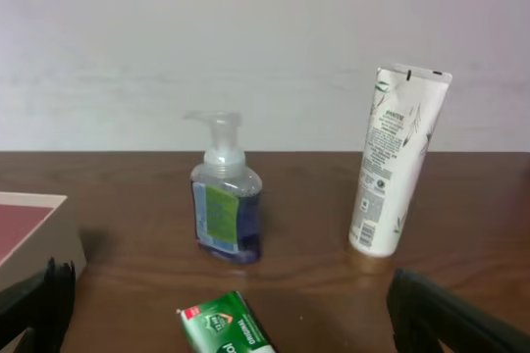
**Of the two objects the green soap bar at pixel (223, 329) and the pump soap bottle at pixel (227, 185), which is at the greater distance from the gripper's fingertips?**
pump soap bottle

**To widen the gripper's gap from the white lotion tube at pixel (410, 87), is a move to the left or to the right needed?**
left

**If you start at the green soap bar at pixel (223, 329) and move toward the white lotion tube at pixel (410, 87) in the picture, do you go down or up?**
up

